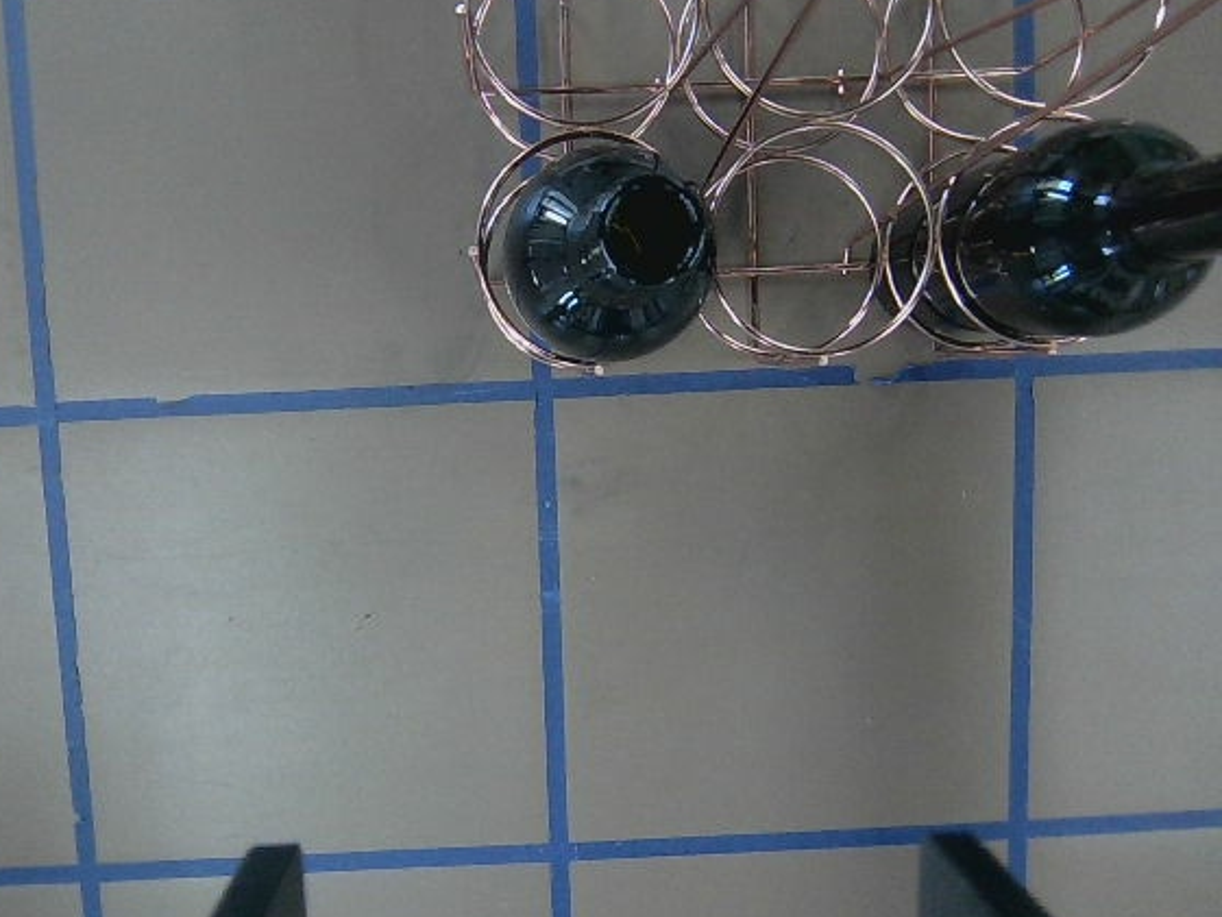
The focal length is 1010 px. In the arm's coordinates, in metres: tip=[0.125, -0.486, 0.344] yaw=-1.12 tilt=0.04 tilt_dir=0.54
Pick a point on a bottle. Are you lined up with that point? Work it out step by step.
Bottle: at (608, 238)
Spot straight below the gripper: (559, 567)
Gap right in the picture ≈ 0.008 m
Gap up in the picture ≈ 0.113 m
Picture right, in the arm's axes = (cos(yaw), sin(yaw)) = (cos(-1.12), sin(-1.12)) = (0.436, -0.900)
Picture up, in the arm's axes = (-sin(yaw), cos(yaw)) = (0.900, 0.436)
Move = gap right × picture right + gap up × picture up = 0.008 × (0.436, -0.900) + 0.113 × (0.900, 0.436) = (0.105, 0.042) m
New position = tip + move = (0.125, -0.486) + (0.105, 0.042) = (0.230, -0.444) m
Length of the move = √(0.105² + 0.042²) = 0.113 m
Lined up (within 0.02 m)? 0.113 ≥ 0.02, so no
